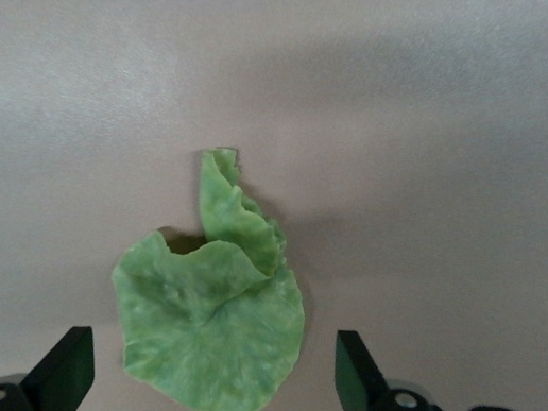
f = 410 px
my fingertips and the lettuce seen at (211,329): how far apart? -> The fingertips are 6.7 centimetres from the lettuce seen at (211,329).
